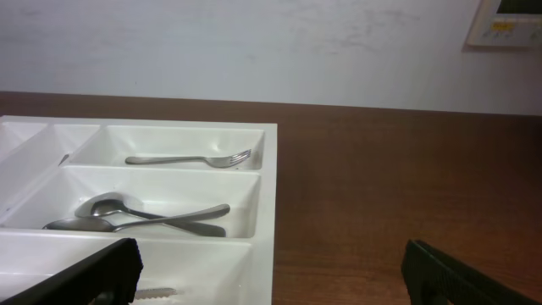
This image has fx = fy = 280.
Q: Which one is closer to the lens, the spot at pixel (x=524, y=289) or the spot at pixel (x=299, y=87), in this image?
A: the spot at pixel (x=524, y=289)
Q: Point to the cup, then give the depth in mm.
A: I can't see the cup here.
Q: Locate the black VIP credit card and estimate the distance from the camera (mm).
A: No black VIP credit card in view, so I can't say.
